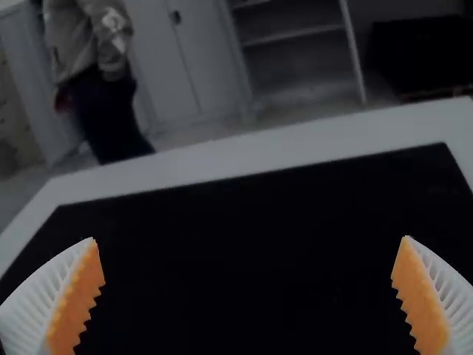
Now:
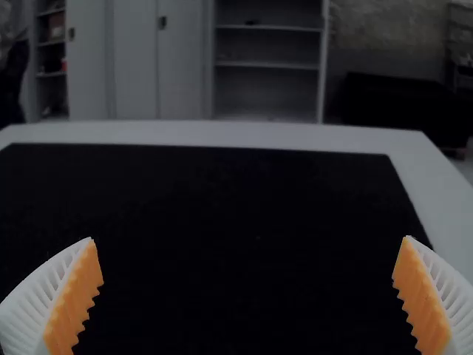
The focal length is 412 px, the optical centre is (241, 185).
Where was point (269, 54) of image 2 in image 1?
[293, 24]
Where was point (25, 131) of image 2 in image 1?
[66, 186]
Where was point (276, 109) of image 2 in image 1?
[313, 75]
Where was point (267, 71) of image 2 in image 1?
[295, 41]
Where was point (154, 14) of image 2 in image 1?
[166, 10]
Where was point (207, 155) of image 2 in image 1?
[265, 183]
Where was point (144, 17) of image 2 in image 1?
[158, 18]
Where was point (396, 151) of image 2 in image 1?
[450, 129]
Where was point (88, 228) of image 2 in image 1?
[165, 308]
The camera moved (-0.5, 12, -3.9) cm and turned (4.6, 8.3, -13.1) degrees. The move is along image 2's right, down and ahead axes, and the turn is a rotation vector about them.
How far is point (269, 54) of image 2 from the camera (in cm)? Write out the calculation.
Same point in image 1: (293, 24)
Lens distortion: too large to triangulate
Depth by eye: about 375.4 cm
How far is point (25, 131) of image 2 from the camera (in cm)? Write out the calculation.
Same point in image 1: (66, 186)
Lens distortion: too large to triangulate
Depth by eye: about 114.6 cm
